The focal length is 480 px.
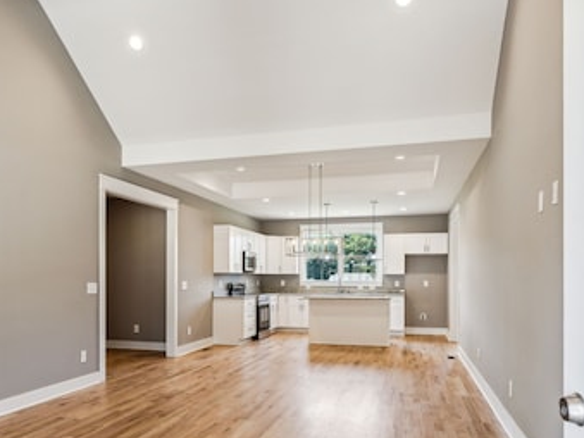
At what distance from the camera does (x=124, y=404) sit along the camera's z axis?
4.14 metres

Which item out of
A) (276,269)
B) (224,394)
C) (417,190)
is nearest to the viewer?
(224,394)

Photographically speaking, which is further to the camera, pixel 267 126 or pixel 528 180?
pixel 267 126

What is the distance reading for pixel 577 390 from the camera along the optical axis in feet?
2.67

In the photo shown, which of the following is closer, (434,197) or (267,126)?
(267,126)

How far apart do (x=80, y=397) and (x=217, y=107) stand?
10.5 ft

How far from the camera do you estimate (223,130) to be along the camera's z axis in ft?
17.3

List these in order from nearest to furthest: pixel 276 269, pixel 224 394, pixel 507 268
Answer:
1. pixel 507 268
2. pixel 224 394
3. pixel 276 269

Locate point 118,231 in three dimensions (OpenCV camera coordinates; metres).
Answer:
(-2.80, 0.23, 7.56)

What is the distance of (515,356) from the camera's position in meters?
3.38

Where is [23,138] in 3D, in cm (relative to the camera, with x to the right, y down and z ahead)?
(-237, -69, 421)

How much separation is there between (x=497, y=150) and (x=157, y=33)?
10.5 ft

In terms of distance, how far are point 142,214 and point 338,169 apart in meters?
3.10

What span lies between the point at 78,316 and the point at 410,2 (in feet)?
13.6

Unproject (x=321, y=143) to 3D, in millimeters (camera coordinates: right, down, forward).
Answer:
(286, -740, 5061)

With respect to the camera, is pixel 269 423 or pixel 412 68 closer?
pixel 269 423

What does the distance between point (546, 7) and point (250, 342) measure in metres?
6.82

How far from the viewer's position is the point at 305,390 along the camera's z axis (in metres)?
4.75

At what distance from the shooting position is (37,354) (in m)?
4.18

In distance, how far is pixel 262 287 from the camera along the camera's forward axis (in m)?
11.0

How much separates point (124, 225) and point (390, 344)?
484cm

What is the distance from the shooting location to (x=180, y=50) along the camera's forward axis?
464 centimetres

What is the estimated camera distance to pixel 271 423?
3.64 meters
